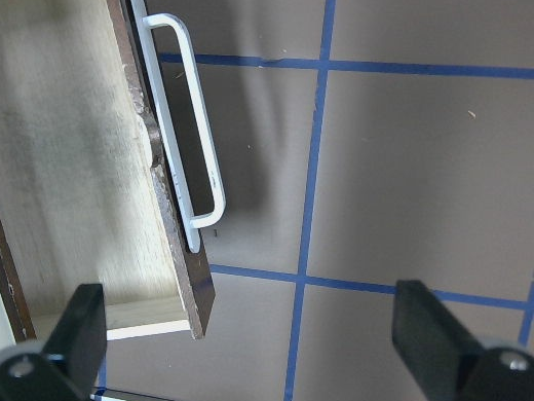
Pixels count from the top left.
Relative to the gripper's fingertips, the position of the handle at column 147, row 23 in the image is higher.
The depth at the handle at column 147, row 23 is 35.4 cm.
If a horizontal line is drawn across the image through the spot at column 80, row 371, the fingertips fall above it.
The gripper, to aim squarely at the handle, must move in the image up.
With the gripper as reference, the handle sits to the left.
